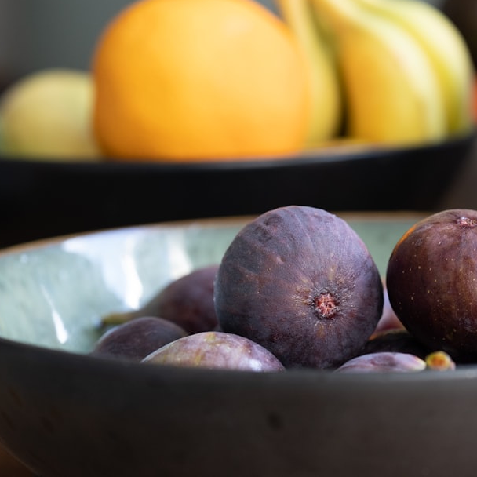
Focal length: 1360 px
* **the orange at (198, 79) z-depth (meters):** 0.569
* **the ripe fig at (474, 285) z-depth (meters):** 0.338
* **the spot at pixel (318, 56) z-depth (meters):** 0.716
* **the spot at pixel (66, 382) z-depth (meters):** 0.301
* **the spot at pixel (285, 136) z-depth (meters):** 0.596
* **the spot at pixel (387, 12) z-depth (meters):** 0.723
